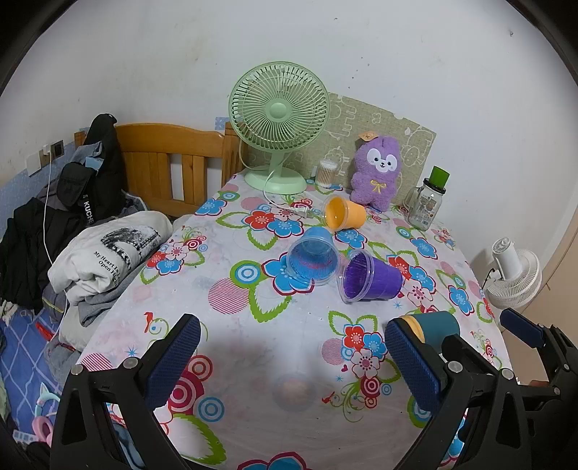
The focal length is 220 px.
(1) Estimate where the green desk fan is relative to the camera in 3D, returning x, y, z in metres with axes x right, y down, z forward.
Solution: -0.027, -0.300, 0.375
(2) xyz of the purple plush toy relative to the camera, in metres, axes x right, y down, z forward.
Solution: 0.239, -0.243, 0.543
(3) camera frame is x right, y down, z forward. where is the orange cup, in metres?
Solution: 0.106, -0.079, 0.449
